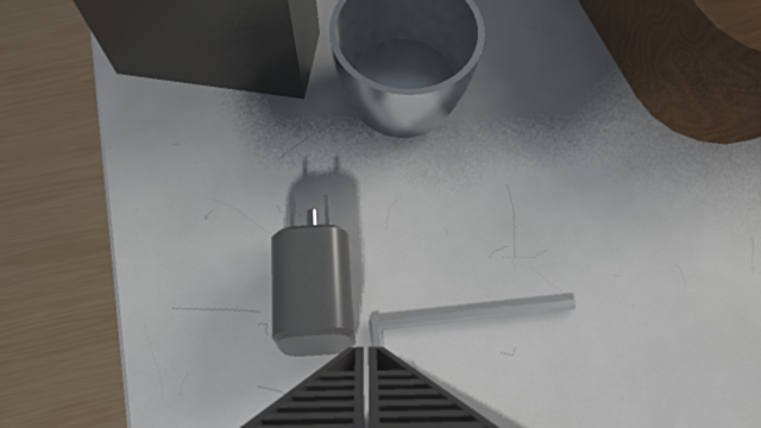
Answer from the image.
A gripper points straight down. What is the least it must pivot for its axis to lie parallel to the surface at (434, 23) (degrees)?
Approx. 10 degrees

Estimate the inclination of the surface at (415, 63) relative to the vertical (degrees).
Approx. 90 degrees

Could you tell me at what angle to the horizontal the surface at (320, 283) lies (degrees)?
Approx. 2 degrees

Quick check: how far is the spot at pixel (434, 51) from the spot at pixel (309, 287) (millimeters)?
Approx. 130 mm

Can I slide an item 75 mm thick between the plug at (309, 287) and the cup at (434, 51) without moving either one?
No

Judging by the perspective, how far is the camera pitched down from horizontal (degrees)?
Approx. 66 degrees

